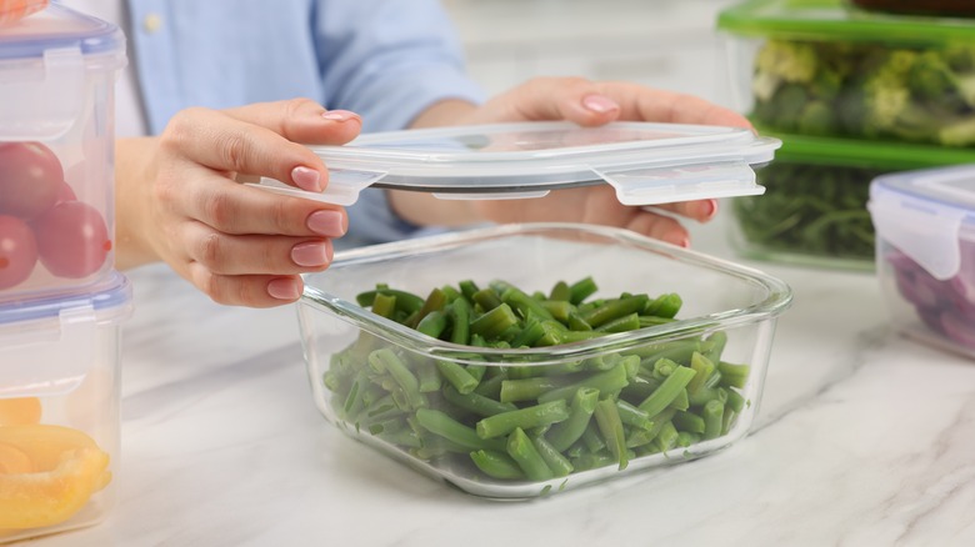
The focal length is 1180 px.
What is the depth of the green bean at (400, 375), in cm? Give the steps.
Endpoints: (374, 351), (425, 404)
True size ≈ 4.5 cm
Apparent size = √((425 − 374)² + (404 − 351)²) = 74 px
Distance from the camera = focal length × true size / apparent size = 1180 × 4.5 / 74 = 71.8 cm
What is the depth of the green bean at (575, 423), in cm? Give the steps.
Endpoints: (597, 389), (554, 447)
True size ≈ 4.3 cm
Apparent size = √((597 − 554)² + (447 − 389)²) = 72 px
Distance from the camera = focal length × true size / apparent size = 1180 × 4.3 / 72 = 70.5 cm
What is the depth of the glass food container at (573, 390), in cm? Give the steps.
Endpoints: (310, 384), (790, 304)
True size ≈ 31.1 cm
Apparent size = √((790 − 310)² + (384 − 304)²) = 487 px
Distance from the camera = focal length × true size / apparent size = 1180 × 31.1 / 487 = 75.4 cm
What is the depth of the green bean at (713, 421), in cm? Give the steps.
Endpoints: (713, 399), (713, 438)
True size ≈ 2.6 cm
Apparent size = 438 − 399 = 39 px
Distance from the camera = focal length × true size / apparent size = 1180 × 2.6 / 39 = 78.7 cm
